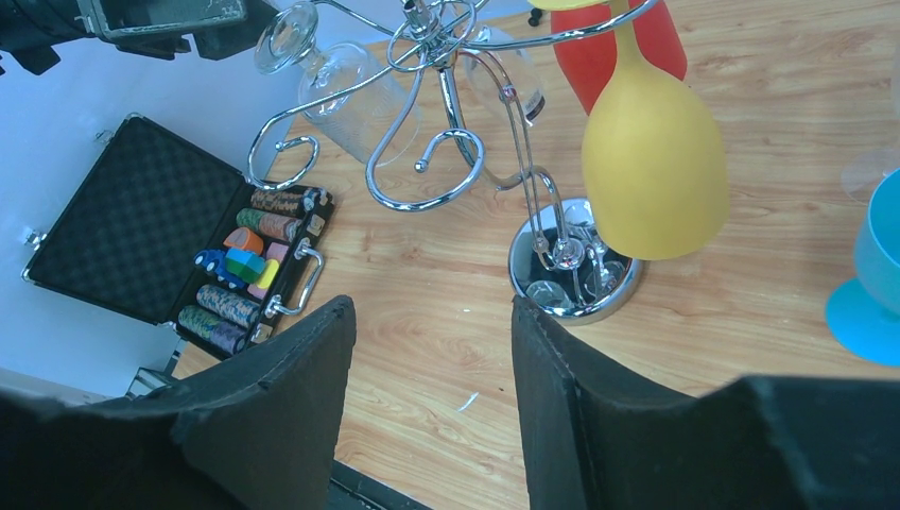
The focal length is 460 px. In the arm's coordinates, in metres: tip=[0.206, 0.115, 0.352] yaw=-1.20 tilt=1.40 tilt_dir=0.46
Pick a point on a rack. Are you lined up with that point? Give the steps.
Rack: at (564, 260)
Where the gripper would land if lowered vertically: (613, 430)
Offset right in the picture ≈ -0.017 m
Offset up in the picture ≈ 0.166 m
Picture right, in the arm's axes = (cos(yaw), sin(yaw)) = (cos(-1.20), sin(-1.20)) = (0.362, -0.932)
Picture up, in the arm's axes = (-sin(yaw), cos(yaw)) = (0.932, 0.362)
Move = offset right · picture right + offset up · picture up = -0.017 · (0.362, -0.932) + 0.166 · (0.932, 0.362) = (0.149, 0.076) m
Target = tip + move = (0.206, 0.115) + (0.149, 0.076) = (0.355, 0.191) m
Length of the move = √(0.149² + 0.076²) = 0.167 m
Lined up (within 0.02 m)? 0.167 ≥ 0.02, so no
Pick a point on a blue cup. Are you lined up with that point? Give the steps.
Blue cup: at (872, 316)
Where the gripper would land if lowered vertically: (613, 430)
Offset right in the picture ≈ 0.213 m
Offset up in the picture ≈ 0.071 m
Picture right, in the arm's axes = (cos(yaw), sin(yaw)) = (cos(-1.20), sin(-1.20)) = (0.362, -0.932)
Picture up, in the arm's axes = (-sin(yaw), cos(yaw)) = (0.932, 0.362)
Move = offset right · picture right + offset up · picture up = 0.213 · (0.362, -0.932) + 0.071 · (0.932, 0.362) = (0.143, -0.173) m
Target = tip + move = (0.206, 0.115) + (0.143, -0.173) = (0.349, -0.058) m
Length of the move = √(0.143² + (-0.173)²) = 0.224 m
Lined up (within 0.02 m)? 0.224 ≥ 0.02, so no
